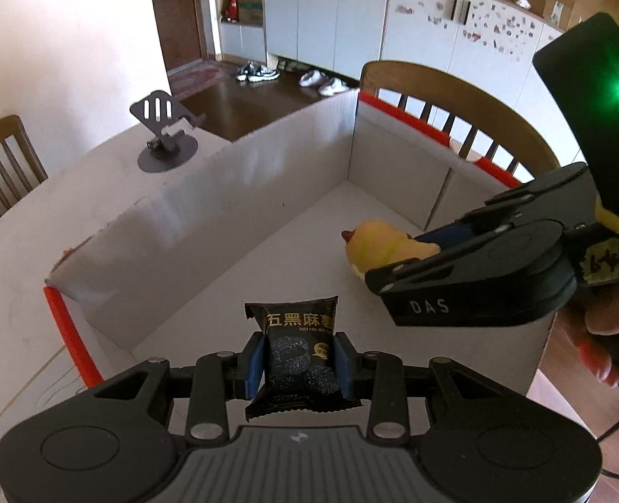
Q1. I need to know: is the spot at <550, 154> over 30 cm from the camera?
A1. Yes

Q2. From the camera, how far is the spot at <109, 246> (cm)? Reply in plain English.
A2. Approximately 14.5 cm.

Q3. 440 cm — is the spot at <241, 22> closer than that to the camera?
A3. Yes

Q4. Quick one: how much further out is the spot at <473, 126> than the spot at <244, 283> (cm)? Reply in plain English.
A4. Depth difference is 24.9 cm.

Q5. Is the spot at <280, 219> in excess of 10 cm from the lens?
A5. Yes

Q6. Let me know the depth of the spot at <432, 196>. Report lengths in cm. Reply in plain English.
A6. About 23.8 cm.

